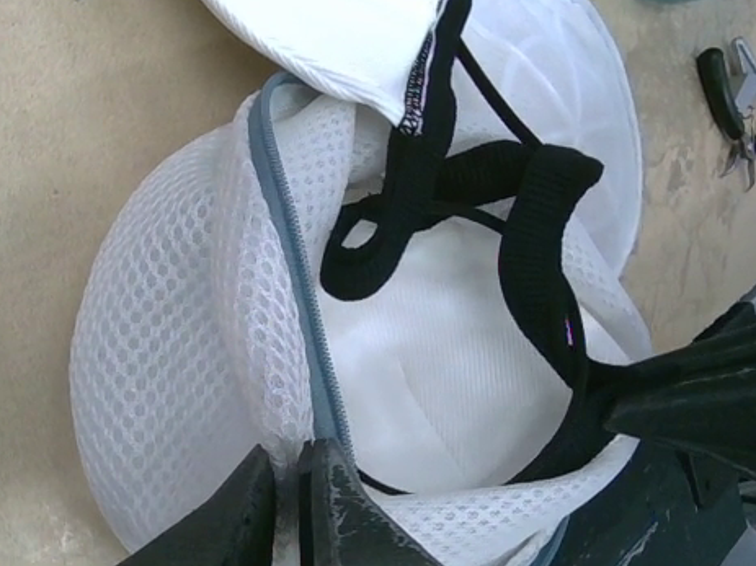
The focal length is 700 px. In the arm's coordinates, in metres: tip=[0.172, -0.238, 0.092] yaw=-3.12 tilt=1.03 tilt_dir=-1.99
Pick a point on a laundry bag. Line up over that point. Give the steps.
Laundry bag: at (356, 255)
Spot straight below the gripper: (150, 427)
Error right in the image ~ 0.032 m
Error up in the image ~ 0.048 m
Image right, in the arm's axes = (cos(yaw), sin(yaw)) = (cos(-3.12), sin(-3.12)) = (-1.000, -0.022)
Image up, in the arm's axes = (-sin(yaw), cos(yaw)) = (0.022, -1.000)
Move = error right * image right + error up * image up = 0.032 * (-1.000, -0.022) + 0.048 * (0.022, -1.000) = (-0.031, -0.049) m
Target = tip + move = (0.172, -0.238) + (-0.031, -0.049) = (0.141, -0.287) m
Distance to move = sqrt((-0.031)**2 + (-0.049)**2) = 0.058 m
Lined up before moving (within 0.02 m)? 0.058 >= 0.02, so no
